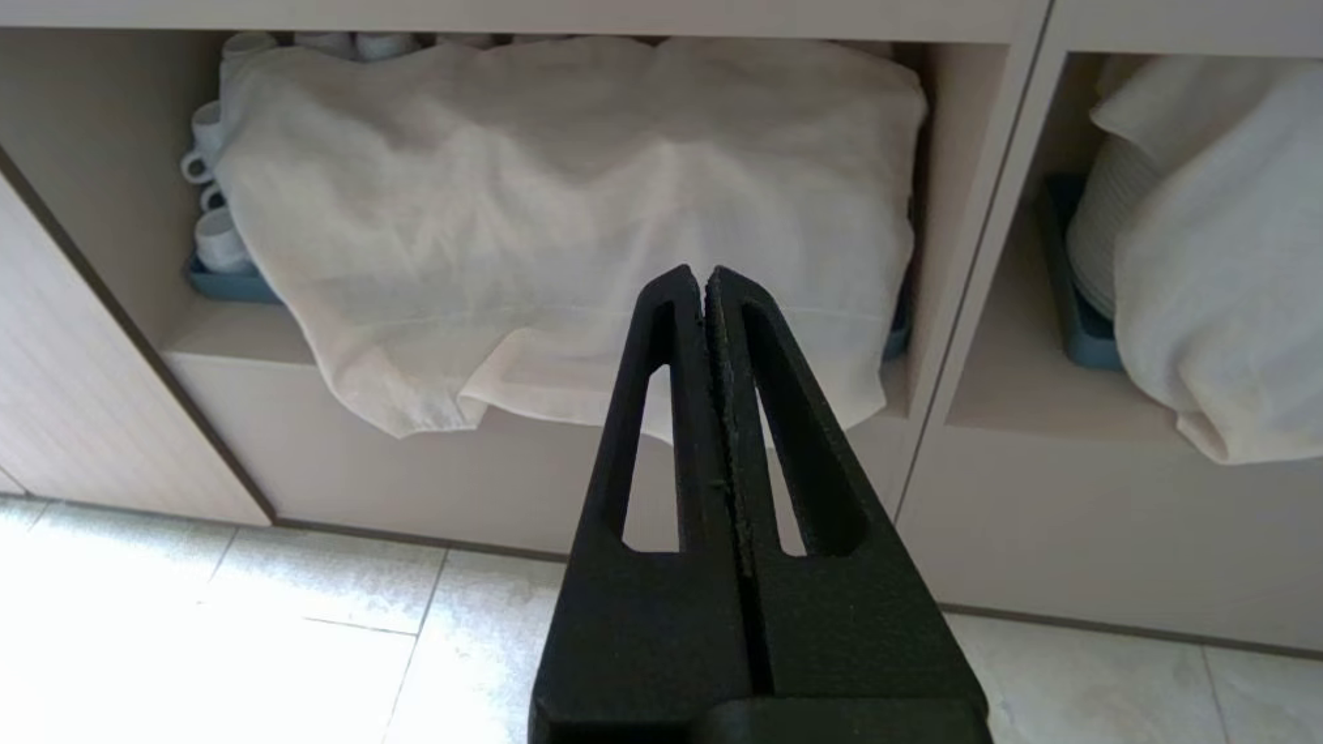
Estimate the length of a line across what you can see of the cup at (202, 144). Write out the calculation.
Actual size ≈ 9.7 cm
Edges: (193, 183), (214, 101)
Size in pixels = √((214 − 193)² + (183 − 101)²) = 85 px
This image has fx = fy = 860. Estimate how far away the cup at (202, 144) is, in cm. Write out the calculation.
Depth = focal length × actual size ÷ size in pixels = 860 × 9.7 ÷ 85 = 98.1 cm
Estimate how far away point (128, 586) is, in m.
1.20
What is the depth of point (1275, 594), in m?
0.92
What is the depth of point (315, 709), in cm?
107.6
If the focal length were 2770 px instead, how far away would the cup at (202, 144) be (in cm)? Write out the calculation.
Depth = focal length × actual size ÷ size in pixels = 2770 × 9.7 ÷ 85 = 316.1 cm
